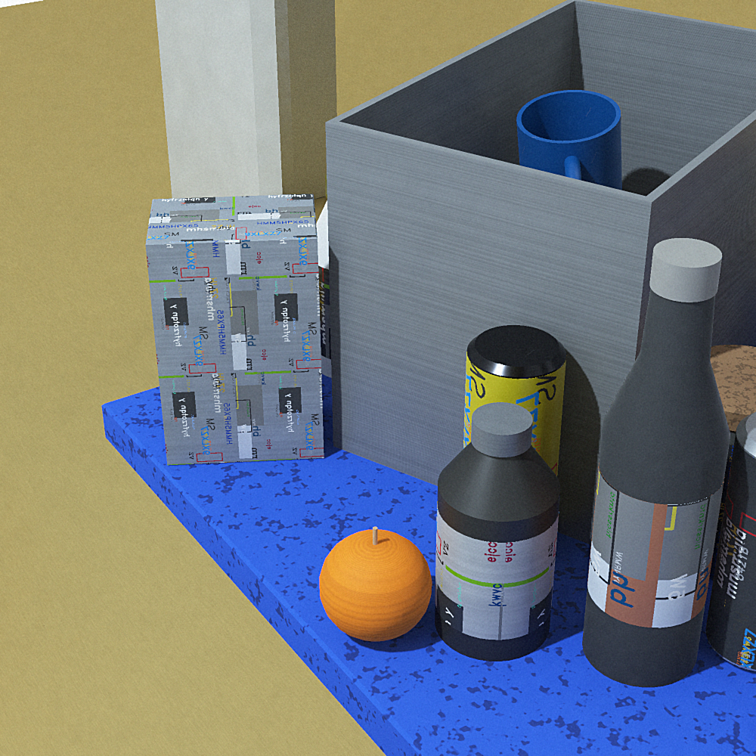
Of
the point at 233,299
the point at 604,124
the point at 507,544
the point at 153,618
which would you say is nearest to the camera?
the point at 507,544

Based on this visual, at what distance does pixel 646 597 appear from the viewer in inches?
26.83

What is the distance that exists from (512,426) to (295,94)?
2.812 metres

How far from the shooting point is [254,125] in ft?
8.177

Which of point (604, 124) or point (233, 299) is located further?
point (604, 124)

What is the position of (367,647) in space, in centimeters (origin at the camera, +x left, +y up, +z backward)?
(0.5, -14.3, -73.8)

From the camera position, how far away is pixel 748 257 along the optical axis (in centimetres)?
85.5

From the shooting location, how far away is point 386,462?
2.886ft

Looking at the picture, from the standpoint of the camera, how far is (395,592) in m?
0.711

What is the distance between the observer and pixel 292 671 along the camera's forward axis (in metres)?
2.076

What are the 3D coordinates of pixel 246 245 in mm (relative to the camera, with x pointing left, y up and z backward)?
(76, 77, -808)

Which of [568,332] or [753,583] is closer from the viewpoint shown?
[753,583]

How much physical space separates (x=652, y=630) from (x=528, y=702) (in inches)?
2.85

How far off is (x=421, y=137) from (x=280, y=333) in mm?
154

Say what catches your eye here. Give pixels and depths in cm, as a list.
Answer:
- box [237, 327]: 83.5 cm

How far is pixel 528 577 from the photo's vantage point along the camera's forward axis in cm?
70.4

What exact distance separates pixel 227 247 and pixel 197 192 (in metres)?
2.024

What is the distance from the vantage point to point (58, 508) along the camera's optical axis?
242.9 cm
